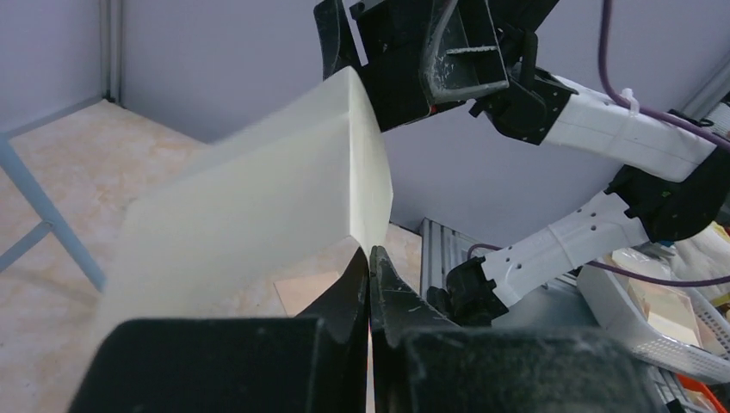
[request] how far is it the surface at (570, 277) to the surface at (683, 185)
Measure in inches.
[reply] 22.2
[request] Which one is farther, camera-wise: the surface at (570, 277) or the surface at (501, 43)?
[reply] surface at (570, 277)
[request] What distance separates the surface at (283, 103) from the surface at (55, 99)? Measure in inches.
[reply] 15.8
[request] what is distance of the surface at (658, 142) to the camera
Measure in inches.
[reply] 14.7
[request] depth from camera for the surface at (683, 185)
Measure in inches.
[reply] 15.6
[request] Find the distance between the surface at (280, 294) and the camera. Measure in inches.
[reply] 21.7
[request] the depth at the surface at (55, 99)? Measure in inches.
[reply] 26.0
